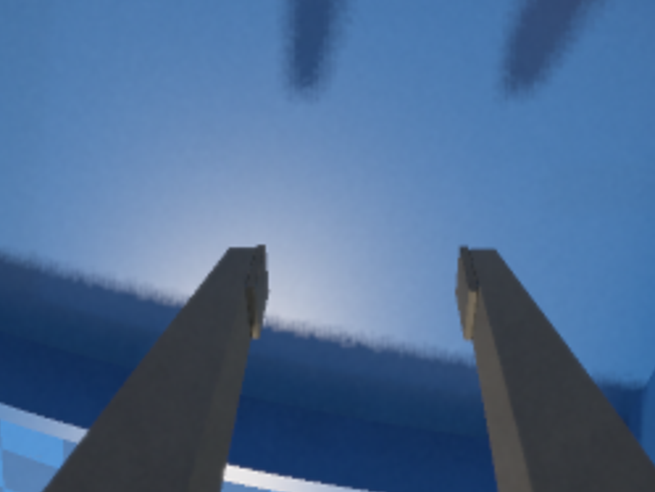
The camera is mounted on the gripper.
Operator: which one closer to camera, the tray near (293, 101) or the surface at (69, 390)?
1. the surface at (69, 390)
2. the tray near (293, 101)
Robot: 2
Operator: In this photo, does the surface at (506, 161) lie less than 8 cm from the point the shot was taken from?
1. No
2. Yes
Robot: 1
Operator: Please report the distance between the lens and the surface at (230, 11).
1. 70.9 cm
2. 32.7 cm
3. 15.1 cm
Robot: 3
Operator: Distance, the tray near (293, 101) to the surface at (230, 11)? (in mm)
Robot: 26 mm
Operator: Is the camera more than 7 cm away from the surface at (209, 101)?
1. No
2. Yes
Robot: 2
